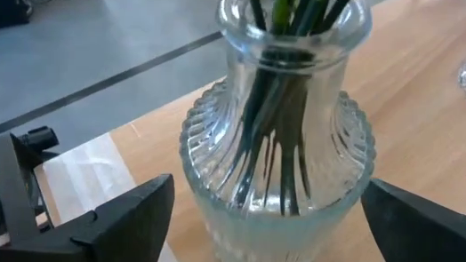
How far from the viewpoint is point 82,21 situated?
2.194m

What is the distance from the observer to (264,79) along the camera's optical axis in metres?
0.075

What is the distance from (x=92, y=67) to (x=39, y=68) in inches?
13.57

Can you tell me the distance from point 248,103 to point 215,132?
0.81 inches

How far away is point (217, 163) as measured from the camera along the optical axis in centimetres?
9.6

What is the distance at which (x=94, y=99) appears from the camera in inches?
65.57

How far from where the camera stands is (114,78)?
1.766m

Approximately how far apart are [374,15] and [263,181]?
277 mm

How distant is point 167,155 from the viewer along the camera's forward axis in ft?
0.642

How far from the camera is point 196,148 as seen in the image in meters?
0.102

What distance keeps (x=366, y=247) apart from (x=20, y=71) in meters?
2.265

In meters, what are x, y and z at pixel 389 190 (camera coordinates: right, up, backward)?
(0.051, -0.020, -0.091)

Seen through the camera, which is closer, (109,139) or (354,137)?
(354,137)

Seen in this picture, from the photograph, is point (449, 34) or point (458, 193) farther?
point (449, 34)

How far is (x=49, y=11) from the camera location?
231.2 centimetres

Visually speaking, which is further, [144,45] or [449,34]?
[144,45]

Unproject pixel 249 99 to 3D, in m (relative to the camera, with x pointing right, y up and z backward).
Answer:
(0.005, 0.009, -0.082)

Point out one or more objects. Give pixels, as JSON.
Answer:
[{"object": "ribbed clear glass vase", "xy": [275, 184]}]
